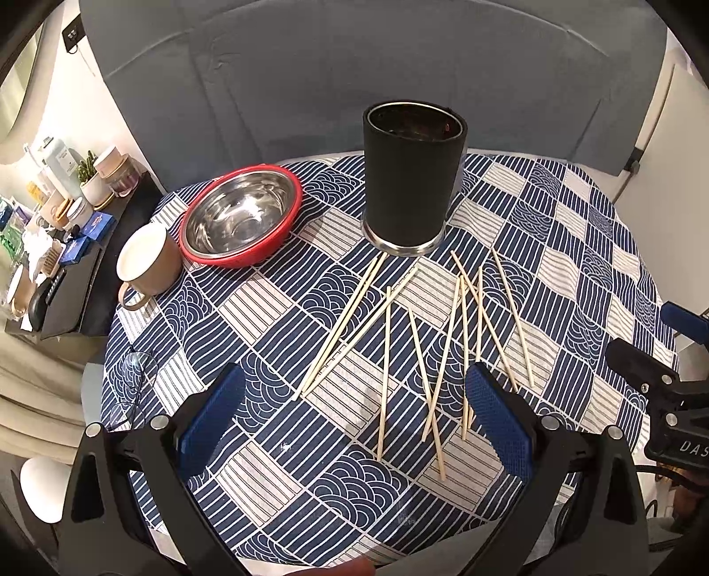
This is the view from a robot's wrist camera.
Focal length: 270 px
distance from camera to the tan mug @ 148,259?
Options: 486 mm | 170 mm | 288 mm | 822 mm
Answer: 288 mm
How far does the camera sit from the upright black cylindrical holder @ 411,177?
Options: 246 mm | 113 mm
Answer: 246 mm
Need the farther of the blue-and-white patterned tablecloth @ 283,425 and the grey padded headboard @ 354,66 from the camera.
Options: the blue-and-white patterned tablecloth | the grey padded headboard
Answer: the grey padded headboard
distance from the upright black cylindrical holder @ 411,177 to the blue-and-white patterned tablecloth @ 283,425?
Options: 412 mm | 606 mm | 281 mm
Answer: 281 mm
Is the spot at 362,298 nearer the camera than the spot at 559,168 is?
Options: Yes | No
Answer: Yes
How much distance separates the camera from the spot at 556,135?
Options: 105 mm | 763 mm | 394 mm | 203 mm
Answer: 394 mm
